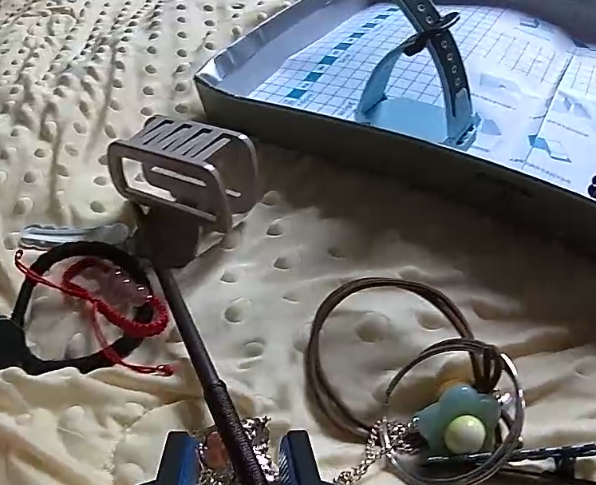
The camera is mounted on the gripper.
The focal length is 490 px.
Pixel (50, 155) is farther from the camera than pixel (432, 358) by 9.3 centimeters.
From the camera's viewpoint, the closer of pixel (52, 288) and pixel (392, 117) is pixel (52, 288).
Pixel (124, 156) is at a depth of 19.3 centimeters.
